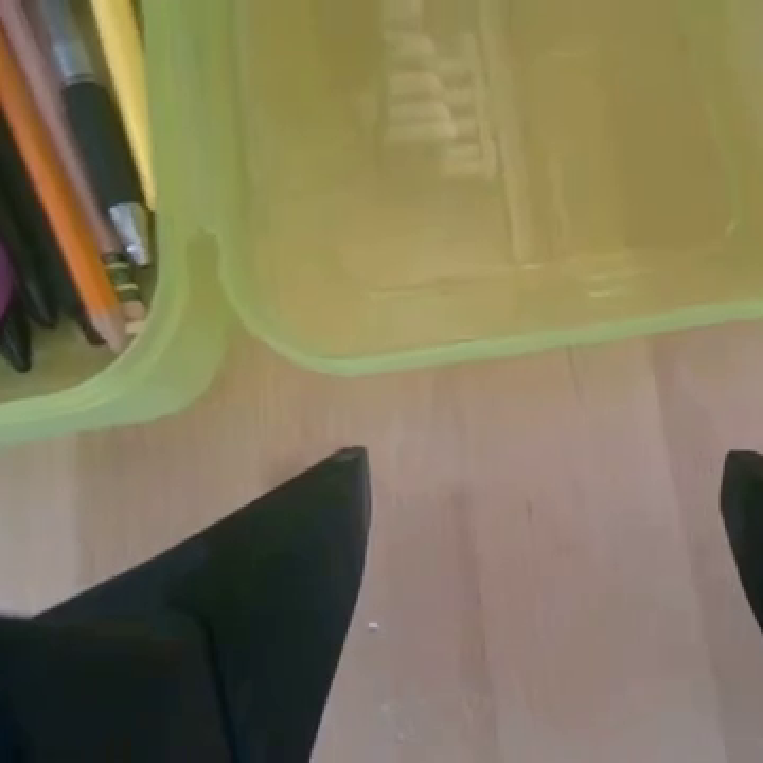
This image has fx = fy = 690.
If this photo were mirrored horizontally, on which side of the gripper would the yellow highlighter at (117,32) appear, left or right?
Right.
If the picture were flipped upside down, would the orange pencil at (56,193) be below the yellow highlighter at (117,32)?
No.
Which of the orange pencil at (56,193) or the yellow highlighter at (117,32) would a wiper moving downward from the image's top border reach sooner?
The yellow highlighter.
